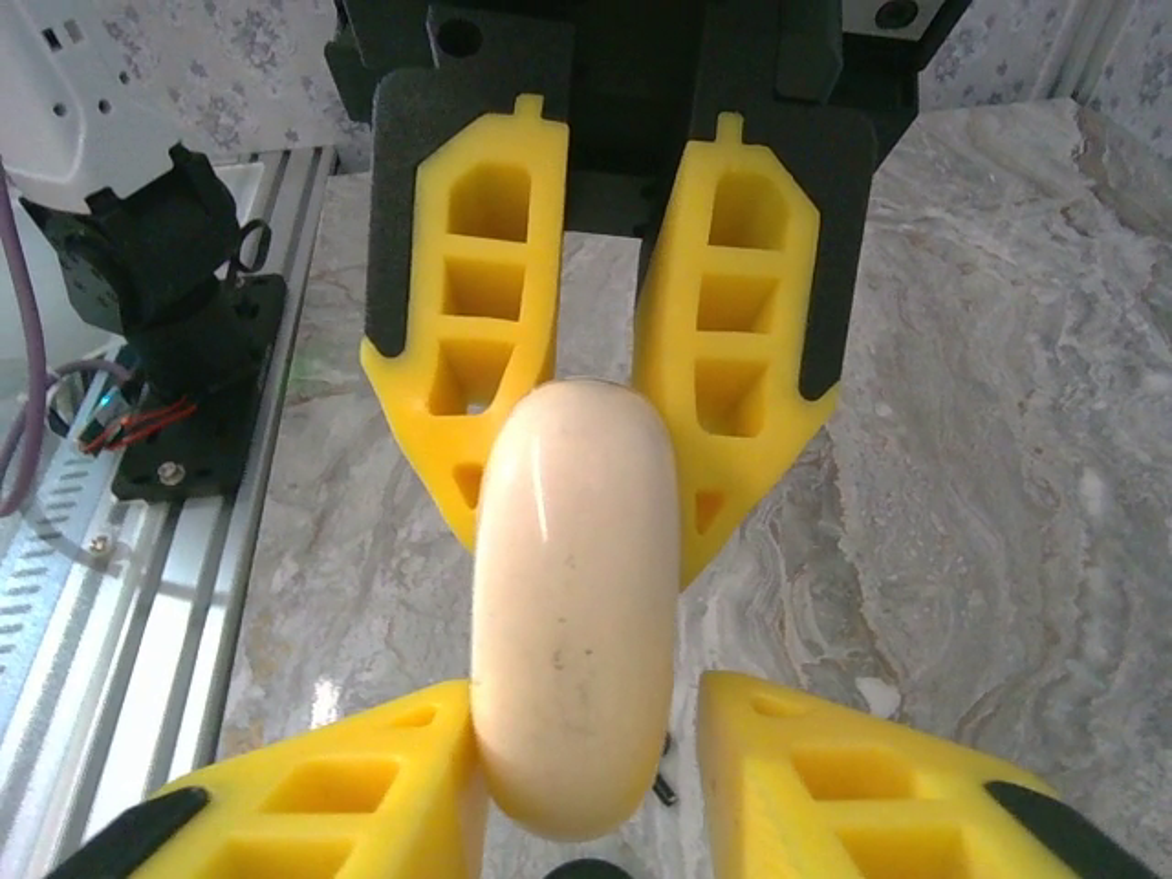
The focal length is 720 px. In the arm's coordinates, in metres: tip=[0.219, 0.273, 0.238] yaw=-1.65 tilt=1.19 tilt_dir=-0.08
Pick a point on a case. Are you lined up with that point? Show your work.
Case: pixel (572, 605)
Spot straight below the gripper: (596, 711)
Offset right in the picture ≈ -0.003 m
Offset up in the picture ≈ 0.000 m
Picture right, in the arm's axes = (cos(yaw), sin(yaw)) = (cos(-1.65), sin(-1.65)) = (-0.079, -0.997)
Picture up, in the arm's axes = (-sin(yaw), cos(yaw)) = (0.997, -0.079)
Move = offset right * picture right + offset up * picture up = -0.003 * (-0.079, -0.997) + 0.000 * (0.997, -0.079) = (0.000, 0.003) m
New position = tip + move = (0.219, 0.273) + (0.000, 0.003) = (0.219, 0.276) m
Length of the move = sqrt(0.000^2 + 0.003^2) = 0.003 m
Lined up (within 0.02 m)? 0.003 < 0.02, so yes
